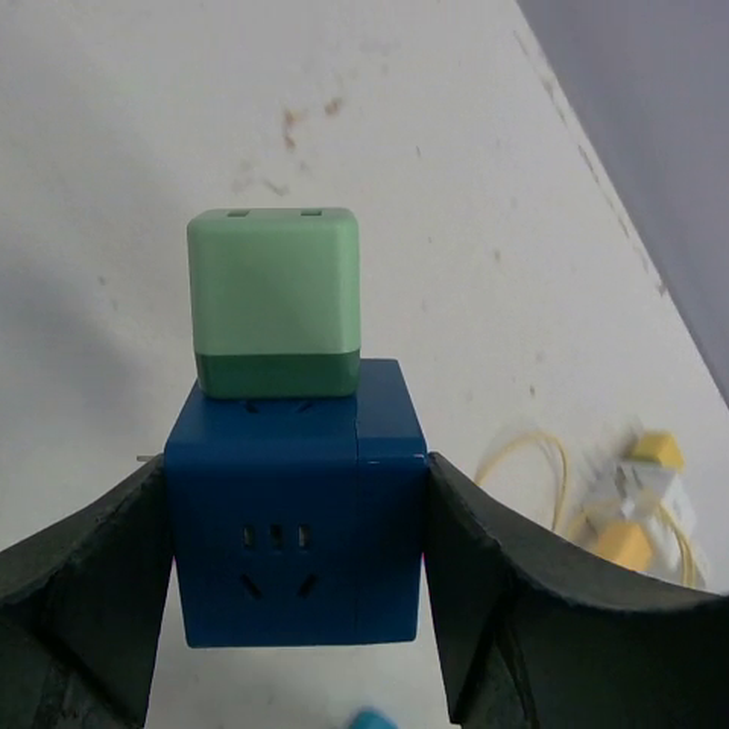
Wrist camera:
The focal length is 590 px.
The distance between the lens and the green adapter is 13 cm.
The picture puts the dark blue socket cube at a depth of 13 cm.
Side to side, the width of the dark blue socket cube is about 6 cm.
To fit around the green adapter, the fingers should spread 4 cm.
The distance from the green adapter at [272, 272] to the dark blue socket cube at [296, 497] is 5 cm.
